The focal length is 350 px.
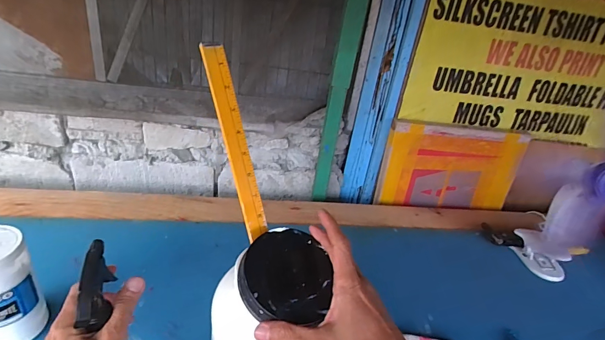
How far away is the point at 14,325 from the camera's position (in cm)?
50.9

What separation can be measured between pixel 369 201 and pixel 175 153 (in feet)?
2.10

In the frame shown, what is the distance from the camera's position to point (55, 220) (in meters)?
0.79

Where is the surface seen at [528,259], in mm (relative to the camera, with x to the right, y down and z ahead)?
(571, 226, 883)

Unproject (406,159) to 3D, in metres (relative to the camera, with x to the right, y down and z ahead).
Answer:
(0.313, -0.031, 1.047)

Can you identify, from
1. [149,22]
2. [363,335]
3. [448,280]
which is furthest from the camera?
[149,22]

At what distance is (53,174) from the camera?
101.6cm

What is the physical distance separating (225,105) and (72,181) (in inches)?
34.62

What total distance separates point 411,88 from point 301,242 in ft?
2.46

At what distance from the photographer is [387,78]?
1000mm

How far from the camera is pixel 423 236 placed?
91.9cm

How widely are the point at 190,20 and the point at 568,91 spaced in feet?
3.66

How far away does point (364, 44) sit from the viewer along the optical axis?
0.96 m

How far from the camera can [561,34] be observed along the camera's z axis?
949 mm

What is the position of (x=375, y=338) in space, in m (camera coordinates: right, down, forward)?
(0.065, 0.150, 0.311)

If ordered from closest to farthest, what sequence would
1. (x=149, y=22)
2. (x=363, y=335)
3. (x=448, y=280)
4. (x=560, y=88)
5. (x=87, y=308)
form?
(x=363, y=335) → (x=87, y=308) → (x=448, y=280) → (x=149, y=22) → (x=560, y=88)

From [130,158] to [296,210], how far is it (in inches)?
19.94

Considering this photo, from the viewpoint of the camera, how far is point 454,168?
1079mm

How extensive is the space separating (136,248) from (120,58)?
525mm

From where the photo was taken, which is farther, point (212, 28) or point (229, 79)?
point (212, 28)

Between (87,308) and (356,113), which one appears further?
(356,113)

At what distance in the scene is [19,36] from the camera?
0.90m

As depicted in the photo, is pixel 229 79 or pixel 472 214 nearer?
pixel 229 79
